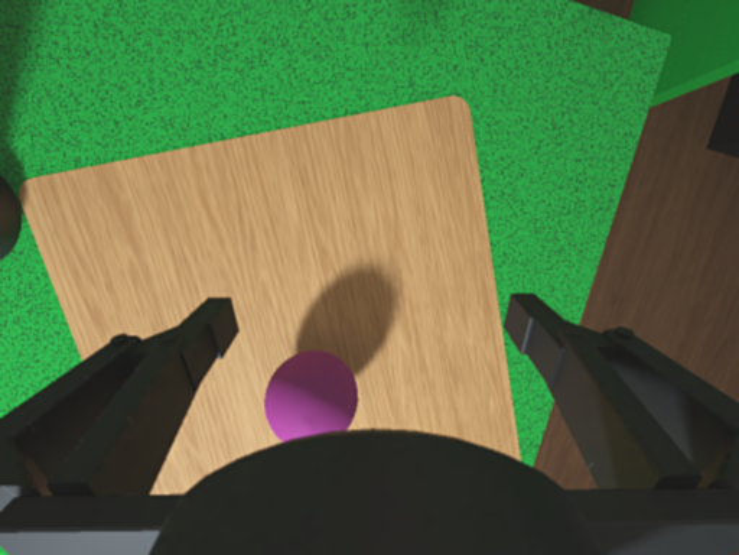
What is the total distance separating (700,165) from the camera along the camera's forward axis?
1226 millimetres

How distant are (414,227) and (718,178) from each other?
169.8 cm

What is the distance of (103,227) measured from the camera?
24.8cm

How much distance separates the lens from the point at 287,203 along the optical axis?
25.7 centimetres

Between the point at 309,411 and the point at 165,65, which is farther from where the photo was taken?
the point at 165,65

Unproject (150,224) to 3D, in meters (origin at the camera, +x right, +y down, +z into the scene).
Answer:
(-0.176, -0.042, 0.251)

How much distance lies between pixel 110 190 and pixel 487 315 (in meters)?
0.33

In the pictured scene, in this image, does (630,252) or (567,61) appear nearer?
(567,61)

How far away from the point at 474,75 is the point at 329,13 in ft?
0.40

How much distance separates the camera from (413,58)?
24.9 centimetres

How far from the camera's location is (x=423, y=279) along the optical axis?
27.7 cm

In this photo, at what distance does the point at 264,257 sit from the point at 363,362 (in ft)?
0.41

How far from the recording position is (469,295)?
283 mm

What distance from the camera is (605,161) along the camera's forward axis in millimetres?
275

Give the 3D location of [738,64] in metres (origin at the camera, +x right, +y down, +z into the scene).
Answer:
(0.902, -0.520, 0.762)

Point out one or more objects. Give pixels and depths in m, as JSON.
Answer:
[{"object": "ball", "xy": [311, 395], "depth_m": 0.213}]

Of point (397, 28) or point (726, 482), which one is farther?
point (397, 28)

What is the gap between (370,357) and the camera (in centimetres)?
28.4
